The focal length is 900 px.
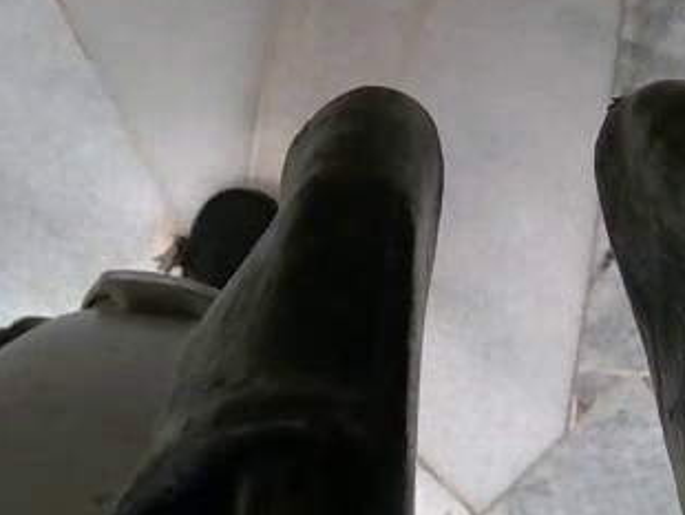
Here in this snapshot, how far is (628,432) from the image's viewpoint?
0.663m

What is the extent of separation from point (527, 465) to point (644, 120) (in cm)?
61.6

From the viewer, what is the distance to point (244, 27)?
0.617 m

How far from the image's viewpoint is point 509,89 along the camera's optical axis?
62.2 centimetres

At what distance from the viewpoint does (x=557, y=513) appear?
0.677m

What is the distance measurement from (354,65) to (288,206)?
558 millimetres

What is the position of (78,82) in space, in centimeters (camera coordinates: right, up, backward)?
(-17.5, 11.8, -62.3)

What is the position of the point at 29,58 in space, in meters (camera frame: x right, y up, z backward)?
(-0.206, 0.133, -0.621)

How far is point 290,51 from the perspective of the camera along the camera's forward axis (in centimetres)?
61.9

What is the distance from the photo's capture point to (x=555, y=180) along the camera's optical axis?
631 millimetres

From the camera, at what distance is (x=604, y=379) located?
25.83 inches

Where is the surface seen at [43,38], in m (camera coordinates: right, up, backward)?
(-0.197, 0.146, -0.619)

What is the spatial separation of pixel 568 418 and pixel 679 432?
1.997ft

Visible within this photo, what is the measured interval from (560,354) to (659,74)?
0.217 meters

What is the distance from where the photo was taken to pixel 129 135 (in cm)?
62.8

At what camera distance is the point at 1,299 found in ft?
2.116

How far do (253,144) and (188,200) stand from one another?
0.058 metres
